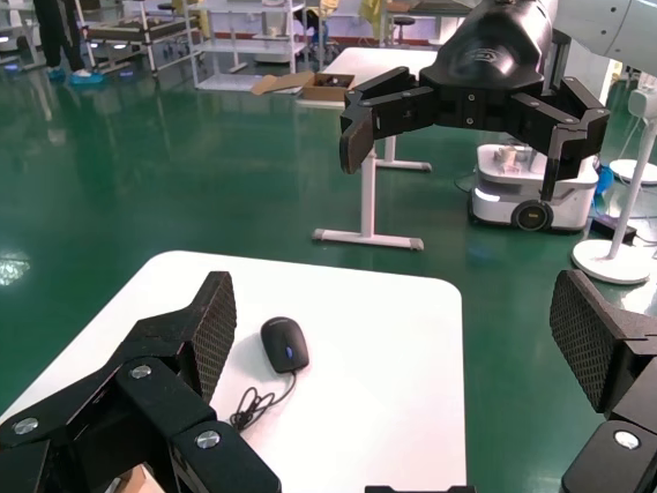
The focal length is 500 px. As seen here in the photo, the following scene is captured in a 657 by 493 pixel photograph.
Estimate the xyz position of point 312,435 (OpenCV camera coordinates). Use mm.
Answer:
(-20, 244, 645)

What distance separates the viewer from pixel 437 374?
739mm

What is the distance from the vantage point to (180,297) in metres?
0.905

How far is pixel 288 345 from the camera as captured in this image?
0.737 meters

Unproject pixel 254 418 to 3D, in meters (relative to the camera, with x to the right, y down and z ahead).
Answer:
(-0.096, 0.228, 0.668)

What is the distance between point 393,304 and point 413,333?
80mm

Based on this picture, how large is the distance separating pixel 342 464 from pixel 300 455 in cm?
5.3

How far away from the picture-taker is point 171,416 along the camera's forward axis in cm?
9.4

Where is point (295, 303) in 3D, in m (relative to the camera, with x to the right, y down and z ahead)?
(-0.056, 0.099, 0.884)

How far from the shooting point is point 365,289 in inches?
36.32

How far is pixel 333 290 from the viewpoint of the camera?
917mm

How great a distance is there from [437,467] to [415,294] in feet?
1.165

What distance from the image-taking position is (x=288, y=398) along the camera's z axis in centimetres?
69.9

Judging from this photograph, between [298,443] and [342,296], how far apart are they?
0.319 metres

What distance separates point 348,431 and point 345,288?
0.315m

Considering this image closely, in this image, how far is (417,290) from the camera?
92.0cm

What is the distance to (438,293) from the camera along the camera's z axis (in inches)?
35.89
